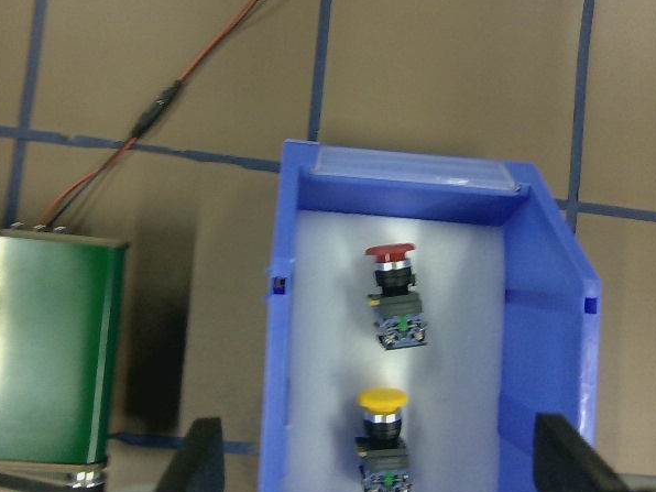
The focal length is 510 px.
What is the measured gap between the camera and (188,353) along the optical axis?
426 mm

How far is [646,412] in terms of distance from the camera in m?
0.449

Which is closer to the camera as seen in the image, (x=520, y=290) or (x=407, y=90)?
(x=520, y=290)

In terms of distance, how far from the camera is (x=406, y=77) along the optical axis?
0.446m

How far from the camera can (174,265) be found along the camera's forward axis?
427 millimetres

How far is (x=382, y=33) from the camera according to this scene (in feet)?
1.463

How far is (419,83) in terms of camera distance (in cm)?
44.7

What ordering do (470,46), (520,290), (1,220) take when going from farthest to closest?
1. (470,46)
2. (1,220)
3. (520,290)

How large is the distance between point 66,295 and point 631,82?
503mm

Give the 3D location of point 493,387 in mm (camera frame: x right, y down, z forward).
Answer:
(134, 115, 413)

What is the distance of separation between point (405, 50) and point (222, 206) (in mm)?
209

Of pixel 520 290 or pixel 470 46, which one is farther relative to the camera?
pixel 470 46

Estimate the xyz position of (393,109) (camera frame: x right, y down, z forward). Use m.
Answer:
(0.057, -0.119, 0.444)

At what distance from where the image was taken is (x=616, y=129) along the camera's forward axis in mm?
457

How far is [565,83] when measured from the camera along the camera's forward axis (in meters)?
0.455

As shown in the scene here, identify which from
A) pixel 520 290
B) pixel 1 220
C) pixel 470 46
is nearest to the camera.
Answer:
pixel 520 290

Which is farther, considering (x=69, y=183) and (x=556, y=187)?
(x=556, y=187)

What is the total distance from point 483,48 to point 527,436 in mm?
324

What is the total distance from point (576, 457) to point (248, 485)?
364 mm

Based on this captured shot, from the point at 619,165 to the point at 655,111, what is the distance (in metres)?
0.062

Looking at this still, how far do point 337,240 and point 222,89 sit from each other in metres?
0.162

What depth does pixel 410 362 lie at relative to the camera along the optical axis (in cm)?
41.0

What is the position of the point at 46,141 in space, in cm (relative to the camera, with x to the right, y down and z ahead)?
(-23.1, -8.6, 42.4)
